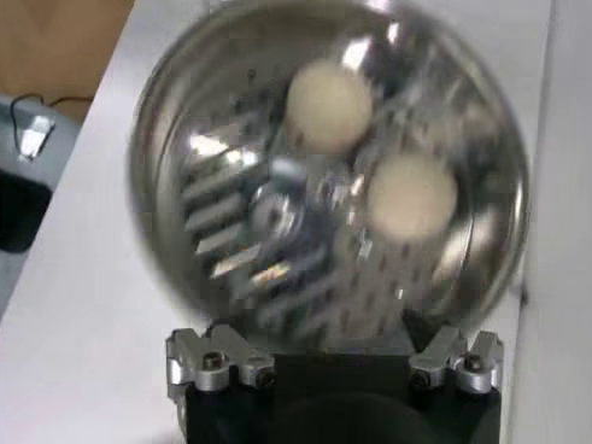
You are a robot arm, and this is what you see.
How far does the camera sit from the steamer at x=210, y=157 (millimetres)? Approximately 346 millimetres
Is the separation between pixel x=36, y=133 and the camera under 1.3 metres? Yep
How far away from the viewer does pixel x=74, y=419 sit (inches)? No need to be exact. Approximately 17 inches
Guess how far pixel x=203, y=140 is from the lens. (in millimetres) Approximately 347 millimetres
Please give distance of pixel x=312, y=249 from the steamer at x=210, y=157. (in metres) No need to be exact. Approximately 0.12 metres
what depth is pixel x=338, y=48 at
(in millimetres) Approximately 368 millimetres
